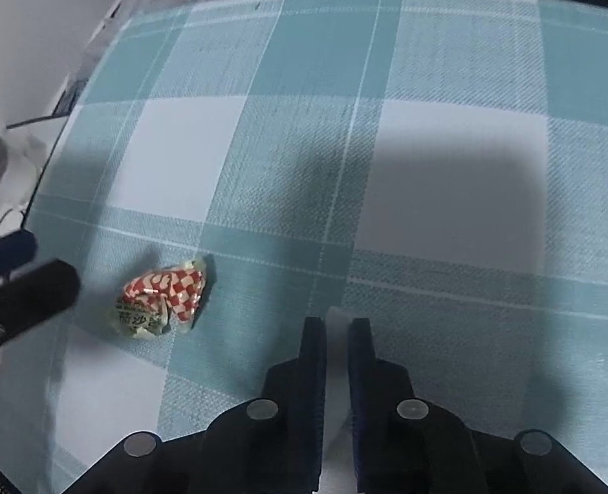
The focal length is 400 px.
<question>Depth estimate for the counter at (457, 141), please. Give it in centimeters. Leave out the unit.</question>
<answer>15.2</answer>
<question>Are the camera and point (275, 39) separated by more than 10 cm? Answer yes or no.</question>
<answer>yes</answer>
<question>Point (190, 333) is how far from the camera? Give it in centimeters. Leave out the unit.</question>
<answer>16.9</answer>
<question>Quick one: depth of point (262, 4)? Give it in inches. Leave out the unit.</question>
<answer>8.4</answer>
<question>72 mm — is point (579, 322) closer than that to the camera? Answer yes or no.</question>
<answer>no</answer>
